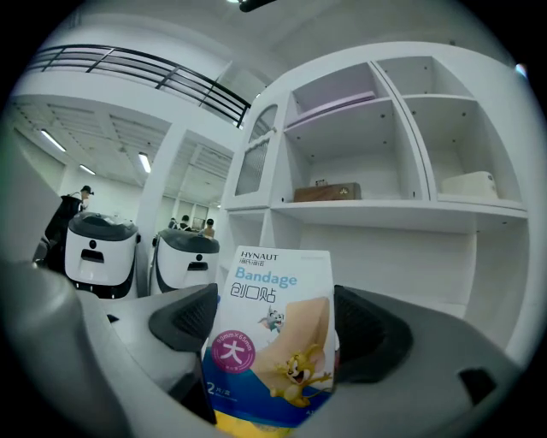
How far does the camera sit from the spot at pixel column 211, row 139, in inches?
The camera is 63.2 inches from the spot at pixel column 211, row 139.
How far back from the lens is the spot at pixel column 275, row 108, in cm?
Maybe 53.6 centimetres.
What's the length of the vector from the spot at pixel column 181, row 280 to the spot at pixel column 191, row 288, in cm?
About 102.9 centimetres, straight-line.
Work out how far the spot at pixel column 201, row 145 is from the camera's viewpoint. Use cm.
I'd say 186.1 centimetres.
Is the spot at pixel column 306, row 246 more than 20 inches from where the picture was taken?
yes
